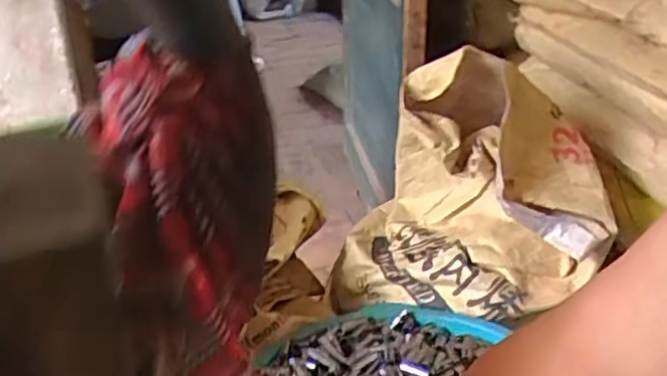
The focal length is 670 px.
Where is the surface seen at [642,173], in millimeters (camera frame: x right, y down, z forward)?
(427, -20, 924)

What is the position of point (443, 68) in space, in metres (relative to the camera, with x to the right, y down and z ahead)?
(0.149, -0.162, 0.907)

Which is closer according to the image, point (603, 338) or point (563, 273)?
point (603, 338)

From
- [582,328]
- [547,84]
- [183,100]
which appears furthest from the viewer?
[547,84]

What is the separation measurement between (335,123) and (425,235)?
121.3 cm

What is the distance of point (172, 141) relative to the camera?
27.8 centimetres

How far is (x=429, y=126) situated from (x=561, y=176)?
220mm

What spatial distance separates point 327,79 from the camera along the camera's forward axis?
2415mm

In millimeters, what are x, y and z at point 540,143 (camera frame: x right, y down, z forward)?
(272, -59, 877)

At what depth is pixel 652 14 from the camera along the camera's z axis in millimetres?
847

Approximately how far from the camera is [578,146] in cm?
89.4

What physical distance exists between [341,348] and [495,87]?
1.481ft

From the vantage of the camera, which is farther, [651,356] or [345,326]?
[345,326]

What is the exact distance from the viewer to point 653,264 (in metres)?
0.281

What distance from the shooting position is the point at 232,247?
32.2 centimetres

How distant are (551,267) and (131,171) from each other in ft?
2.481

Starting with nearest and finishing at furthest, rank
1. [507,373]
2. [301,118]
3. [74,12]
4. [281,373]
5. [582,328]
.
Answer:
[582,328]
[507,373]
[281,373]
[74,12]
[301,118]

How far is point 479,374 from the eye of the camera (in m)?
0.369

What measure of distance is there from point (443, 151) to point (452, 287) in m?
0.204

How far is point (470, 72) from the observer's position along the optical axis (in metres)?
0.924

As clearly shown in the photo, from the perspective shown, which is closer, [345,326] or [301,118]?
[345,326]

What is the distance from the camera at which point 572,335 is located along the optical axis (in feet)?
1.028

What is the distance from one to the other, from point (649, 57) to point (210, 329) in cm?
78.0
